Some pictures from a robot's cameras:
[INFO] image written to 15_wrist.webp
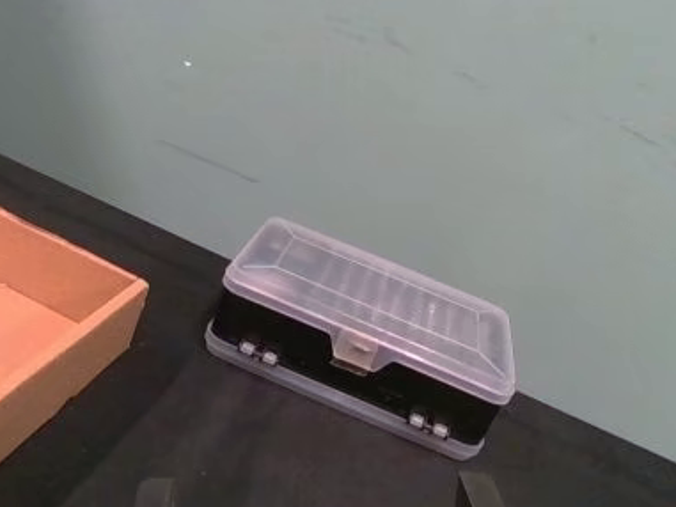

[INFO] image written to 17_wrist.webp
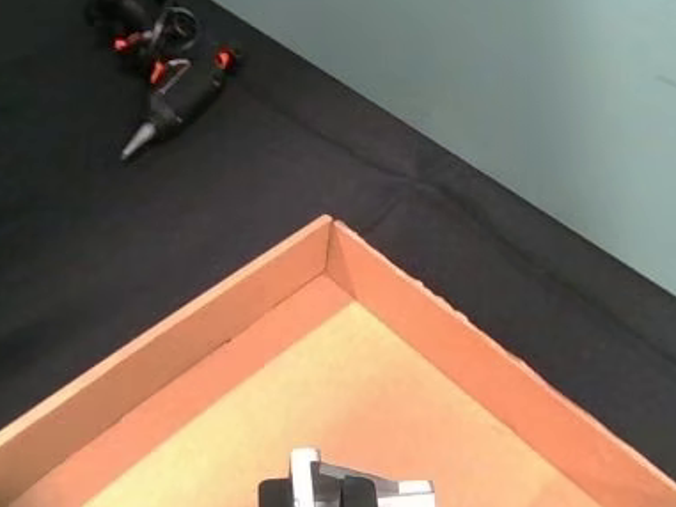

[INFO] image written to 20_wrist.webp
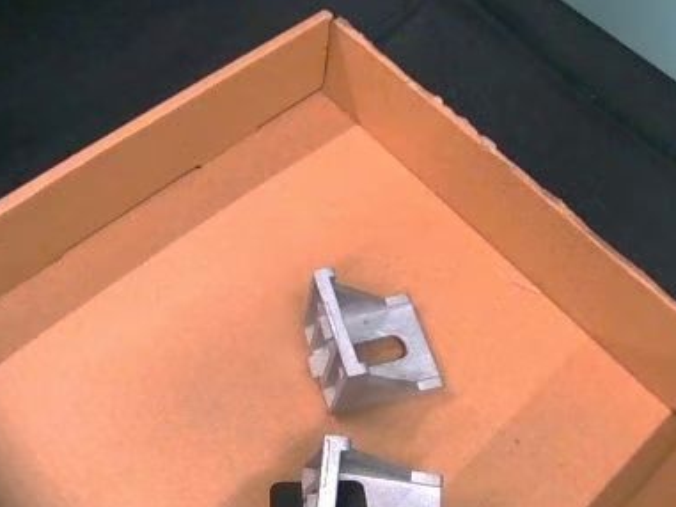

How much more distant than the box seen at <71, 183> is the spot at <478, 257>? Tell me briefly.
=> 46 mm more distance.
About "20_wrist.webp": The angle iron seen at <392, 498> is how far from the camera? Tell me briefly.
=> It's roughly 157 mm from the lens.
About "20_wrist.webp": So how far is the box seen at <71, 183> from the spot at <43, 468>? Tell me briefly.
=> The distance is about 93 mm.
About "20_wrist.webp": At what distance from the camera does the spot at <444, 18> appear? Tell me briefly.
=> Roughly 326 mm.
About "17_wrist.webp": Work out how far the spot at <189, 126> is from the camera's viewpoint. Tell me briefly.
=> It's about 429 mm away.
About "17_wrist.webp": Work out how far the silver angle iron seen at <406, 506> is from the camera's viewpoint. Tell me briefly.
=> Maybe 159 mm.
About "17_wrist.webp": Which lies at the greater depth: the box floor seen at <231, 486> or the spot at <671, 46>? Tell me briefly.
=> Looks like the spot at <671, 46>.
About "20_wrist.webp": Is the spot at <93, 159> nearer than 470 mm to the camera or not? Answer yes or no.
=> yes
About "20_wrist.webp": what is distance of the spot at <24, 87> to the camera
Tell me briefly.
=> It's 279 mm away.
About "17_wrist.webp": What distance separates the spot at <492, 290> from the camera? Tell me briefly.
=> It's about 375 mm away.
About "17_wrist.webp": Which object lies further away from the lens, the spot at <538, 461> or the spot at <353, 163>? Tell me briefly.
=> That would be the spot at <353, 163>.
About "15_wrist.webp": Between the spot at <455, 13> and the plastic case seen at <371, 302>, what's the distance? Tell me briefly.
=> approx 349 mm
